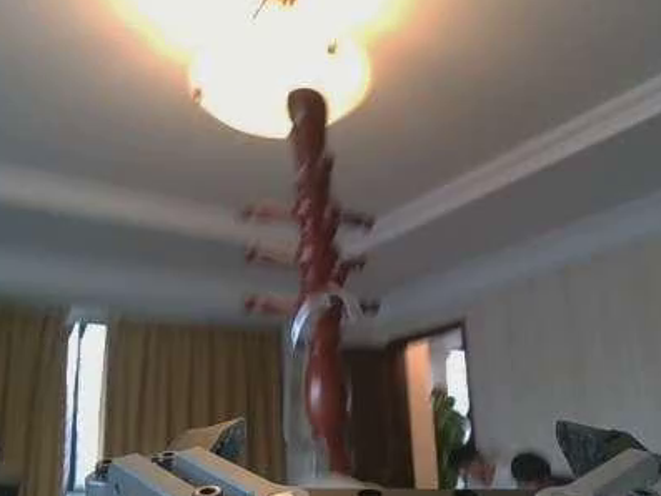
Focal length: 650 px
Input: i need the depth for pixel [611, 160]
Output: 130.2 in
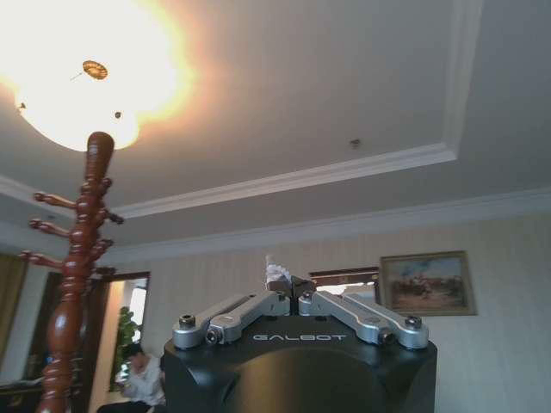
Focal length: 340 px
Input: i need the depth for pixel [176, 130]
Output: 101.5 in
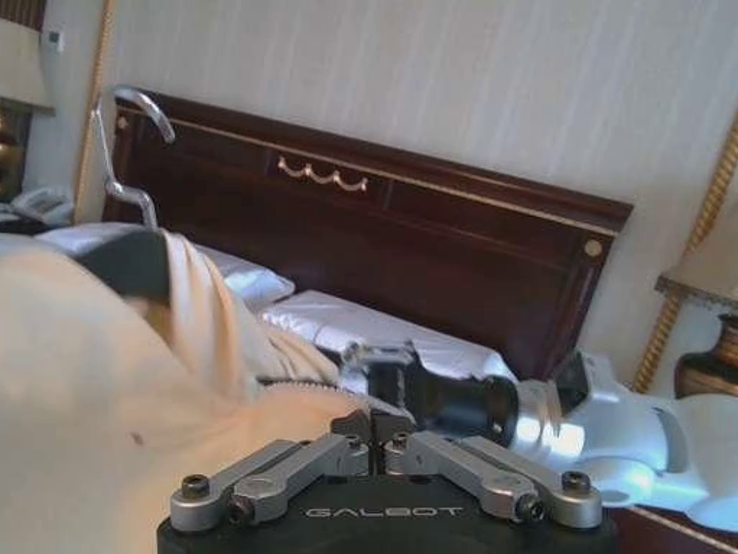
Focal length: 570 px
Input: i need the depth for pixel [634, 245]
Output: 67.1 in
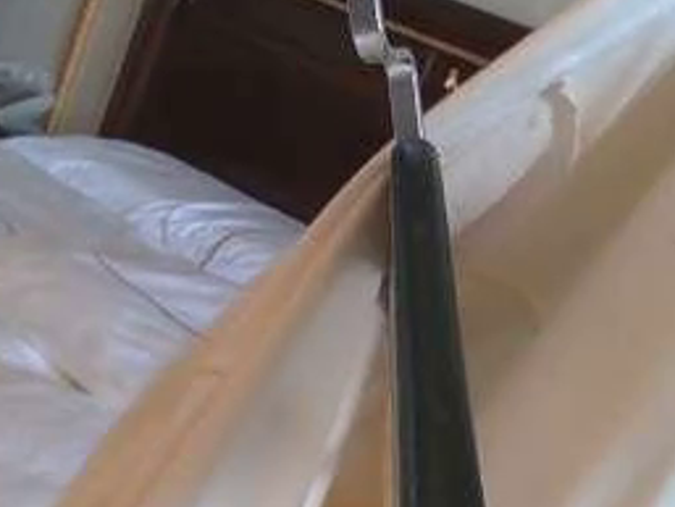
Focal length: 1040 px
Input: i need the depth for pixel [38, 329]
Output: 43.8 in
